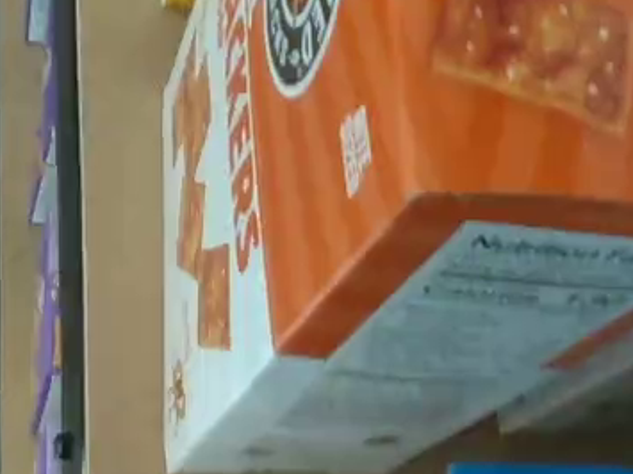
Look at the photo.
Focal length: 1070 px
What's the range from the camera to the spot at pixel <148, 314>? 14.2 inches
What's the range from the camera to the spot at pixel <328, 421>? 10.8 inches
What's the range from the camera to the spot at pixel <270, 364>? 9.1 inches
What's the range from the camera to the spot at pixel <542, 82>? 6.6 inches
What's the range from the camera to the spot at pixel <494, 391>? 10.1 inches
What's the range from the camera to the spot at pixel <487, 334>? 8.4 inches
